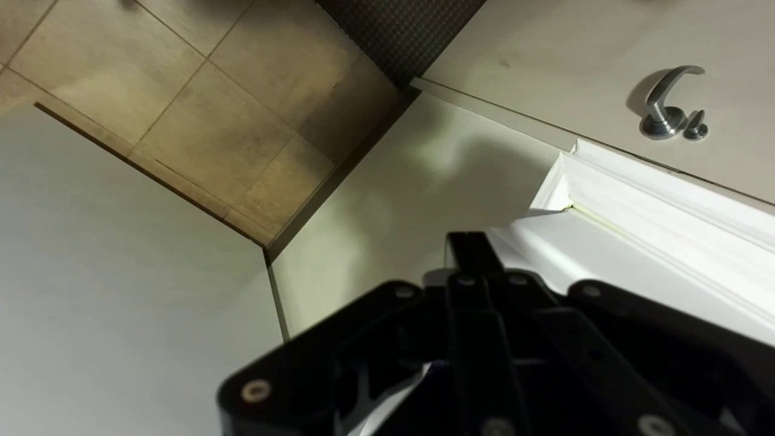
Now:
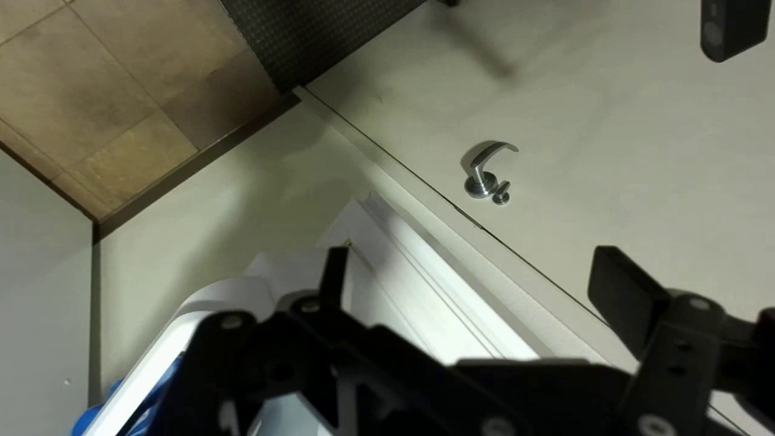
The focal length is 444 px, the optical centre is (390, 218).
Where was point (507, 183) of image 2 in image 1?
[701, 112]
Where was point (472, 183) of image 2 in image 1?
[651, 124]
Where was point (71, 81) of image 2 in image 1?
[223, 126]
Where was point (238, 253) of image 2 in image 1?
[397, 253]
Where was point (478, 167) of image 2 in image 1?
[657, 103]
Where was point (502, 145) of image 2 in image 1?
[682, 71]
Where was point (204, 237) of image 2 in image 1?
[361, 244]
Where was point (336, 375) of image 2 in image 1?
on the gripper
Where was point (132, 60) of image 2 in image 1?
[266, 94]
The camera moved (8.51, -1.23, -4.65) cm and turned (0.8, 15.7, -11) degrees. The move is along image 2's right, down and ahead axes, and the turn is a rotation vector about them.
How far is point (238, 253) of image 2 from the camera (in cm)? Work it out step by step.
Same point in image 1: (397, 253)
Lens distortion: small
With the camera's turn undone = (397, 253) rotated by (-0.8, -15.7, 11) degrees = (266, 249)
Shift in x = 266 - 238 = 28 px
Pixels from centre = 266 - 390 = -124 px
Depth = (focal length * move right - pixels from centre * move ahead) / shift = (444 * 8.51 - (-124) * (-4.65)) / 28 = (3778.44 - 576.6) / 28 = 3201.84 / 28 = 114.4 cm
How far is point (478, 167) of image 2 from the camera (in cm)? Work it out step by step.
Same point in image 1: (657, 103)
Lens distortion: small
With the camera's turn undone = (657, 103) rotated by (-0.8, -15.7, 11) degrees = (526, 158)
Shift in x = 526 - 478 = 48 px
Pixels from centre = 526 - 390 = 136 px
Depth = (focal length * move right - pixels from centre * move ahead) / shift = (444 * 8.51 - 136 * (-4.65)) / 48 = (3778.44 - (-632.4)) / 48 = 4410.84 / 48 = 91.9 cm
